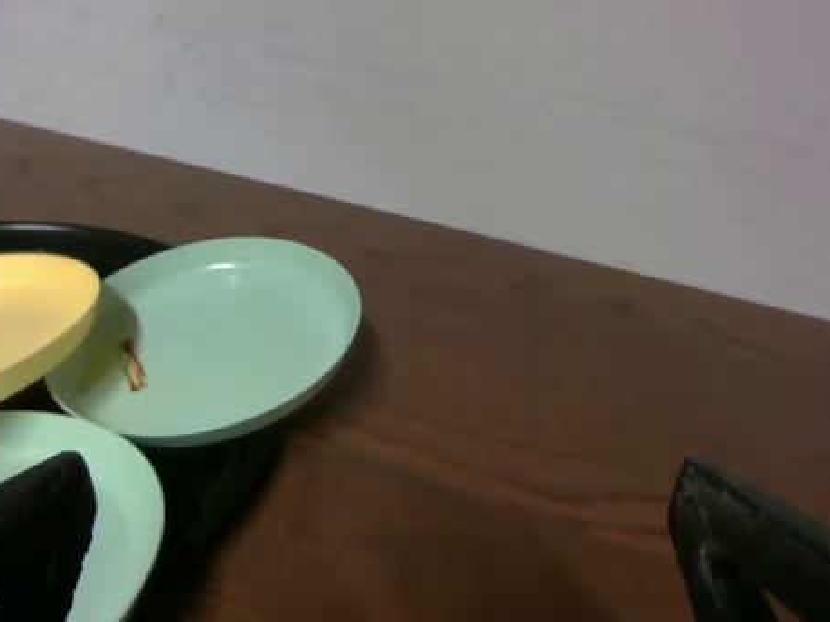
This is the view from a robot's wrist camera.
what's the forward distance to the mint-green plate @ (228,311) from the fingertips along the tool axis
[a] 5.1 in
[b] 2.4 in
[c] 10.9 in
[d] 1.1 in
[c]
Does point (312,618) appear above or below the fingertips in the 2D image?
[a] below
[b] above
[a]
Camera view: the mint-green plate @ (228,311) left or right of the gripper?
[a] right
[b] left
[b]
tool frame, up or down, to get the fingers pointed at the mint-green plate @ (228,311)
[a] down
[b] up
[a]
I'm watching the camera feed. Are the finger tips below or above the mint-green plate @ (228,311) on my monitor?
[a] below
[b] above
[a]
